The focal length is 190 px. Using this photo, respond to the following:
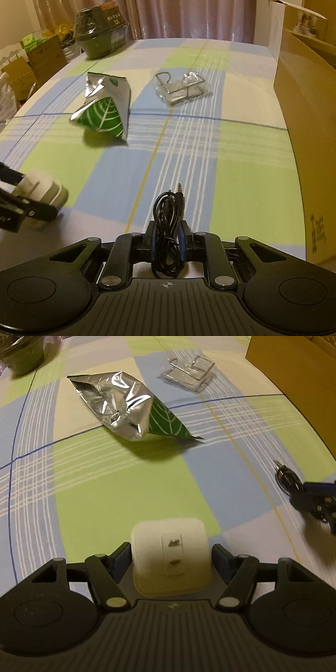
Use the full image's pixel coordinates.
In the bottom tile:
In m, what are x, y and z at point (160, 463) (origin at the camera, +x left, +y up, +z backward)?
(0.008, 0.044, -0.204)

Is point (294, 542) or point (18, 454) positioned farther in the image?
point (18, 454)

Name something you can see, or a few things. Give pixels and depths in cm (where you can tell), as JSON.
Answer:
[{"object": "white plug adapter", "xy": [170, 553], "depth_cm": 13.4}, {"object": "brown cardboard box", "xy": [318, 395], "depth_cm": 20.2}, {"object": "bagged wire rack", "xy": [190, 372]}]

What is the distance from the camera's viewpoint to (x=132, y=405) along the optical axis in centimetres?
17.5

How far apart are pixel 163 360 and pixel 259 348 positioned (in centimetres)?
20.3

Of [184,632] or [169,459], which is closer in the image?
[184,632]

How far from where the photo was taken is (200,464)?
0.676 feet

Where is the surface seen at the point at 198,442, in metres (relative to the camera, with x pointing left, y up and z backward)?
(-0.036, 0.073, -0.218)

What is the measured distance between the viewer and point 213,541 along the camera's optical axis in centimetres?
17.5

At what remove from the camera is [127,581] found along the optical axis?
0.509 feet

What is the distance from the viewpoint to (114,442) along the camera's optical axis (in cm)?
21.3

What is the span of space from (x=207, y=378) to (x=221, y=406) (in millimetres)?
68

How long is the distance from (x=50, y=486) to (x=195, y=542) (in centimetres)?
17.0

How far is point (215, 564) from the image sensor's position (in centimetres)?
13.2

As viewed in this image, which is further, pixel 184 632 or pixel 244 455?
pixel 244 455

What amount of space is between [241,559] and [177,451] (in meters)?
0.145

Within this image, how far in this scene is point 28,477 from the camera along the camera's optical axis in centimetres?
19.3

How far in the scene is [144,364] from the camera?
280 millimetres
